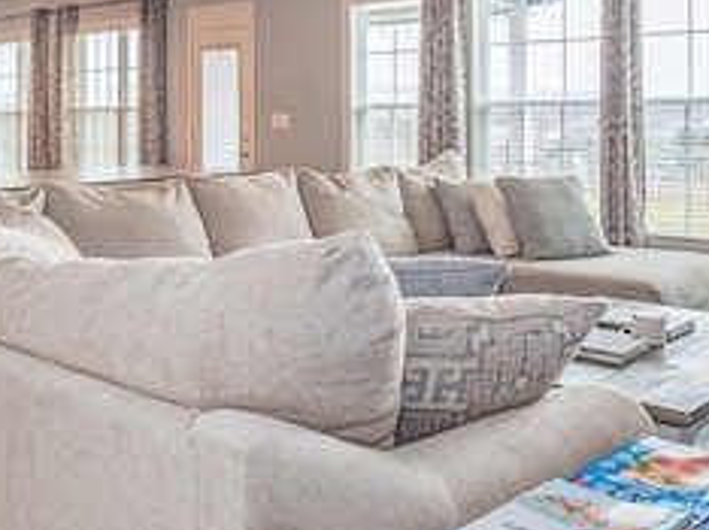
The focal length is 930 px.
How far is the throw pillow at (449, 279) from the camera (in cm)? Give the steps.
Endpoints: (390, 270), (509, 270)
Physical size ≈ 22.9 cm
Apparent size = 509 - 390 = 119 px
Depth = focal length · physical size / apparent size = 930 · 22.9 / 119 = 179.0 cm
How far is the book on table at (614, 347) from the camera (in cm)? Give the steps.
Endpoints: (582, 343), (649, 353)
Physical size ≈ 20.5 cm
Apparent size = √((649 - 582)² + (353 - 343)²) = 68 px
Depth = focal length · physical size / apparent size = 930 · 20.5 / 68 = 280.4 cm
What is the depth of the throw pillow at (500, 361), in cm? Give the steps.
Endpoints: (405, 308), (605, 308)
Physical size ≈ 30.6 cm
Apparent size = 605 - 405 = 200 px
Depth = focal length · physical size / apparent size = 930 · 30.6 / 200 = 142.3 cm
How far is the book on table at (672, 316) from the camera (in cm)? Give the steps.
Endpoints: (602, 314), (695, 327)
Physical size ≈ 31.4 cm
Apparent size = √((695 - 602)² + (327 - 314)²) = 94 px
Depth = focal length · physical size / apparent size = 930 · 31.4 / 94 = 310.7 cm
